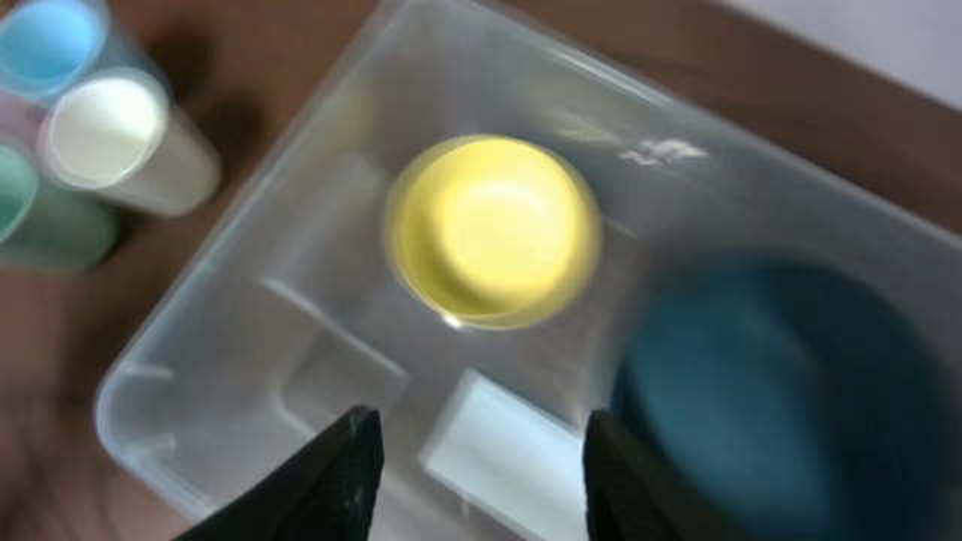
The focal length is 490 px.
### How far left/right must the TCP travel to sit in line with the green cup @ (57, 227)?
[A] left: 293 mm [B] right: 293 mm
[A] left: 293 mm

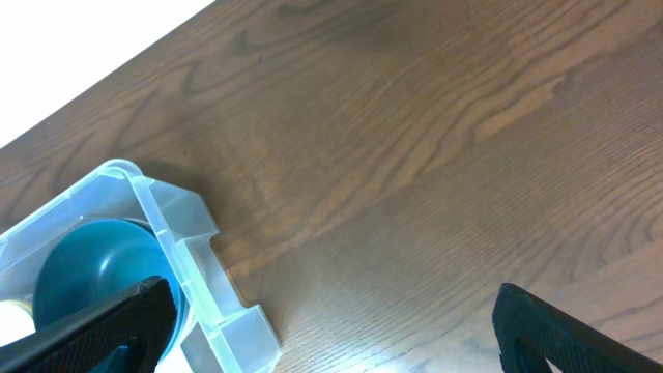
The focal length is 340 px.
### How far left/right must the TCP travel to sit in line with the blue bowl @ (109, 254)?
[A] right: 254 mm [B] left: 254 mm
[B] left: 254 mm

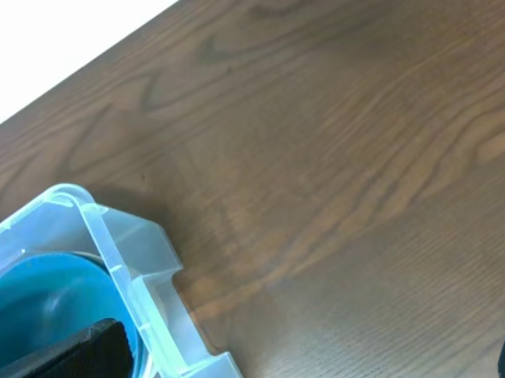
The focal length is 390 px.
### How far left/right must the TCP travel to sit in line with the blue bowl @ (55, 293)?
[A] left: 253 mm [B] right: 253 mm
[A] left: 253 mm

